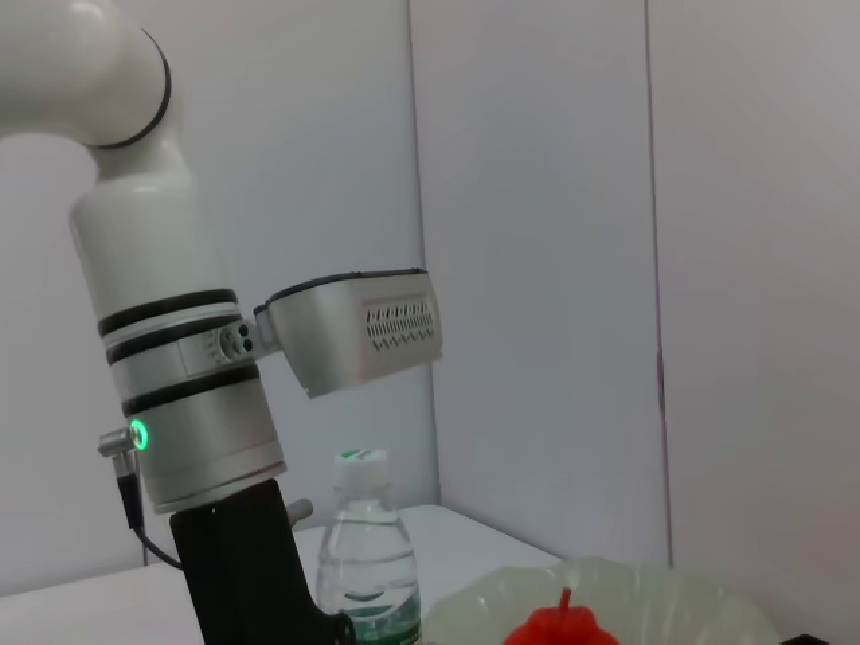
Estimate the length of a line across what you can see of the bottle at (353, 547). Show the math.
Physical size ~ 5.2 cm
Edge pixels: (320, 549), (411, 546)
Size in pixels = sqrt((411 - 320)**2 + (549 - 546)**2) = 91 px
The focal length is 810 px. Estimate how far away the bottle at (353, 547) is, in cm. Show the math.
Depth = focal length * physical size / size in pixels = 810 * 5.2 / 91 = 46.3 cm
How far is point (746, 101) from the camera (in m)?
0.565
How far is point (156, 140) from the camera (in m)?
0.367
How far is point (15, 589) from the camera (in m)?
0.788
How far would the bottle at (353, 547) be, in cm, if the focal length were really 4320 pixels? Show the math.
Depth = focal length * physical size / size in pixels = 4320 * 5.2 / 91 = 246.9 cm
